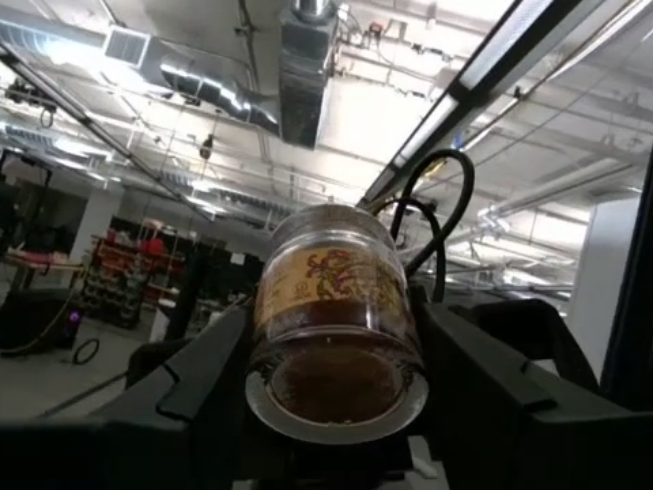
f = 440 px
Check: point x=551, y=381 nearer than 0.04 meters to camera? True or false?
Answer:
false
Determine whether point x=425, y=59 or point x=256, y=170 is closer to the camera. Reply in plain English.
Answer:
Checking point x=425, y=59 against point x=256, y=170, the one with less depth is point x=425, y=59.
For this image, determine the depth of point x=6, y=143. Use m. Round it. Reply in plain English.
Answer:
The scene depth at point x=6, y=143 is 5.0 meters.
